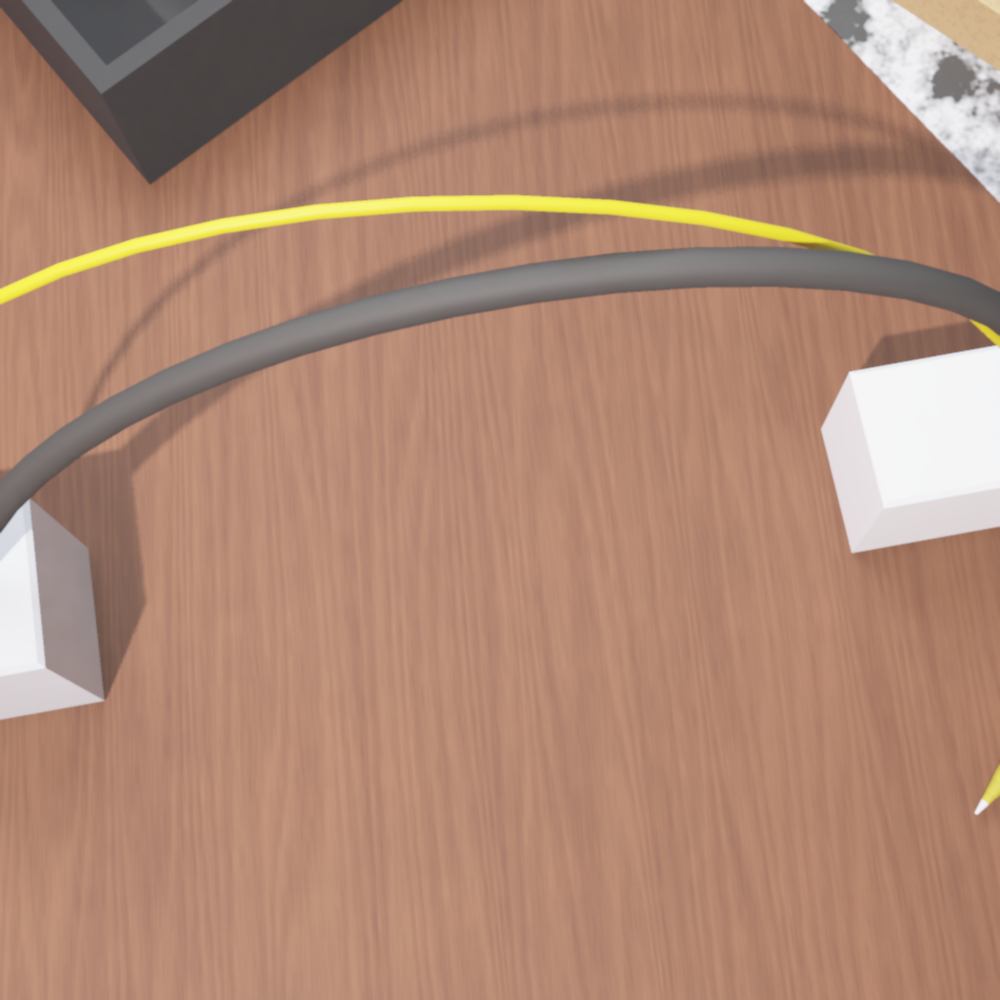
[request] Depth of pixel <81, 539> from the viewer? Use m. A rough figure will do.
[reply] 0.64 meters
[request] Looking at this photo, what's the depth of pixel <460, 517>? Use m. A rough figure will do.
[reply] 0.64 meters
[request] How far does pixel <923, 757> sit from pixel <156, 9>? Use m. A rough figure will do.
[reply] 0.46 meters
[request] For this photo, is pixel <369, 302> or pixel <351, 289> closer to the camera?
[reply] Pixel <369, 302>
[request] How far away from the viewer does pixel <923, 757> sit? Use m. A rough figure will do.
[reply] 0.60 meters
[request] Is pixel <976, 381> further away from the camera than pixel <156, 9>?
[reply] No
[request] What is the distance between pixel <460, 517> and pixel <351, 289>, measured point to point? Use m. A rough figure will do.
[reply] 0.11 meters
